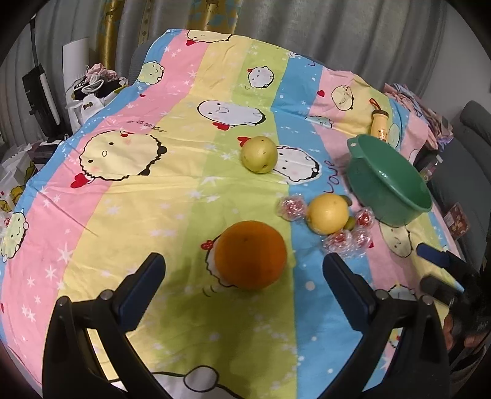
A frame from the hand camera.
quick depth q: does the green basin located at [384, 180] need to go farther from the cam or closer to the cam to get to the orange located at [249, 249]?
closer
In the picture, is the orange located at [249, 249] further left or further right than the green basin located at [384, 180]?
left
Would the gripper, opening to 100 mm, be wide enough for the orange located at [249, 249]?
yes
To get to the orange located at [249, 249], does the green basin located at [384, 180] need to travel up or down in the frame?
down
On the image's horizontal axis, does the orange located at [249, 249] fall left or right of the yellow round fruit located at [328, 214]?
left
